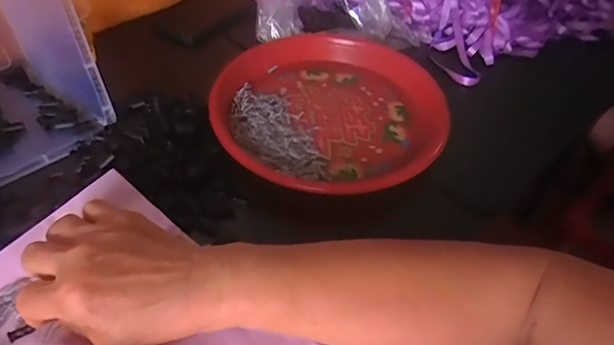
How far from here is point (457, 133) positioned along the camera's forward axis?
115.2cm

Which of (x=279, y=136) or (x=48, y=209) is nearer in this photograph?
(x=48, y=209)

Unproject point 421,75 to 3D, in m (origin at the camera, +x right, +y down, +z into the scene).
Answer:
(0.122, -0.104, 0.505)

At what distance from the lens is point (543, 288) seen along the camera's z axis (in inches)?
11.87

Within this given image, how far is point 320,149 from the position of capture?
1.528 feet

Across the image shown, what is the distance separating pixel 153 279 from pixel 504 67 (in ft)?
2.341

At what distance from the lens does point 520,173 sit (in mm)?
1142

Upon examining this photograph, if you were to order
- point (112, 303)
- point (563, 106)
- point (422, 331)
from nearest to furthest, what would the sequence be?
point (112, 303), point (422, 331), point (563, 106)

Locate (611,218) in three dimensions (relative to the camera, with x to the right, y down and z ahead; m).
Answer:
(0.725, 0.110, 1.127)

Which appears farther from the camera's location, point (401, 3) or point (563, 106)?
point (563, 106)

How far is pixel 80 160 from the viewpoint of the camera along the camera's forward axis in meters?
0.432

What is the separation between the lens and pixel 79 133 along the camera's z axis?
453 mm

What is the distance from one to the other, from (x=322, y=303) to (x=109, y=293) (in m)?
0.128

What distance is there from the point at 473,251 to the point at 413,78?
238 millimetres

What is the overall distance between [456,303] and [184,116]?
0.305 meters

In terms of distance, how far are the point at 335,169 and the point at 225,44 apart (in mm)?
242

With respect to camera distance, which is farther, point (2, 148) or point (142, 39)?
point (142, 39)

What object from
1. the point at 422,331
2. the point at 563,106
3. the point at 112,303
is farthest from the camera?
the point at 563,106

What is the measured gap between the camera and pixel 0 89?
49.8 centimetres

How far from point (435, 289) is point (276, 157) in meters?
0.204

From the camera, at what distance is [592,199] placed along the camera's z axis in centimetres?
108.8

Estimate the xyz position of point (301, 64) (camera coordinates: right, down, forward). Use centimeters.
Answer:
(-0.6, -12.8, 55.8)

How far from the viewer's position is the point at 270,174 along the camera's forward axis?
1.345 feet
